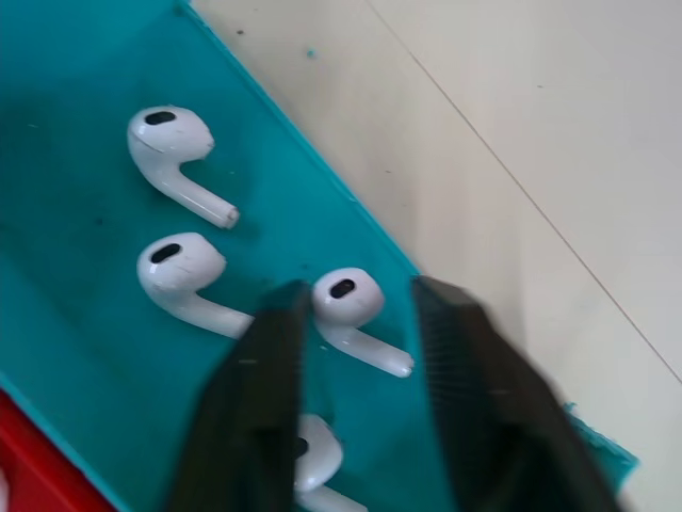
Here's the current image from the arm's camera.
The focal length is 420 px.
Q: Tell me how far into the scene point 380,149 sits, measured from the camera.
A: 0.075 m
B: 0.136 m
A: B
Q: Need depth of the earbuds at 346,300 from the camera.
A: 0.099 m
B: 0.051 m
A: A
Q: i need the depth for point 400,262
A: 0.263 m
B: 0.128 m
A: B
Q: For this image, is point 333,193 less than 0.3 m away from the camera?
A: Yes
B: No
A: A
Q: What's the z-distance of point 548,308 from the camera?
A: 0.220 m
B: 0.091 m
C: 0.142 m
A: C
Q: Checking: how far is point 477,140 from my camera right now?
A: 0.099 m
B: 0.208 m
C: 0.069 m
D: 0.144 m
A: D
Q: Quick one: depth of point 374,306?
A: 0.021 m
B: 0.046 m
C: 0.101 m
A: C
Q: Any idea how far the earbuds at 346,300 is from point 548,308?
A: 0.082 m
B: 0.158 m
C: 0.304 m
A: A
